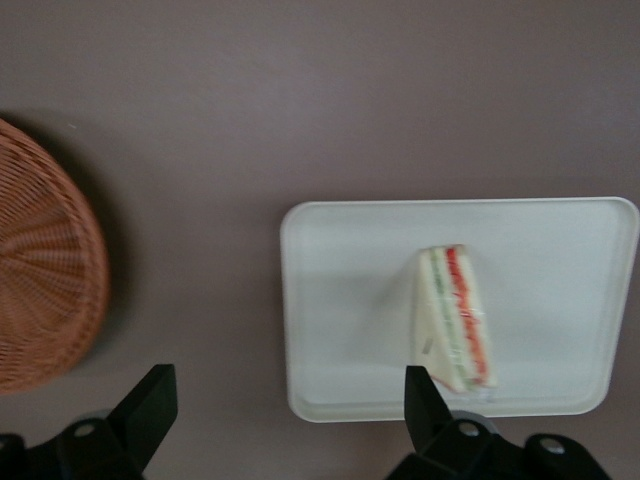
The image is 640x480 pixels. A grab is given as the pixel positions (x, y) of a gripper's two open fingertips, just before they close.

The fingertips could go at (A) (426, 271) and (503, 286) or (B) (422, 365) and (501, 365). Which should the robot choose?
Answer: B

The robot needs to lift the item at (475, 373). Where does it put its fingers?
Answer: [[426, 367], [502, 343]]

